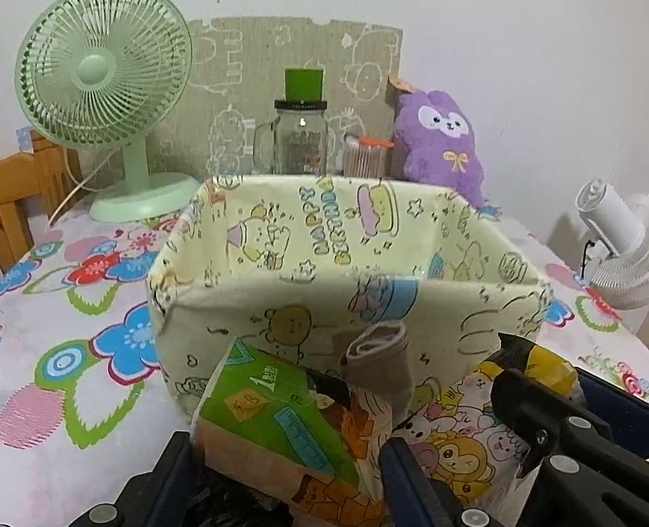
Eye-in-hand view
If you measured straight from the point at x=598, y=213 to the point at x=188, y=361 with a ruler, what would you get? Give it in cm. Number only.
77.7
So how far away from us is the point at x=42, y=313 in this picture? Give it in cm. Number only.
27.6
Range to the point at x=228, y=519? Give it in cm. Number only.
11.0
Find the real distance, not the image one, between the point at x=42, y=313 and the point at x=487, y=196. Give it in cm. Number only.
78.1
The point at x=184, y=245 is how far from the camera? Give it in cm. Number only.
19.1
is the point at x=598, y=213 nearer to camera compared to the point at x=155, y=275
Nope.
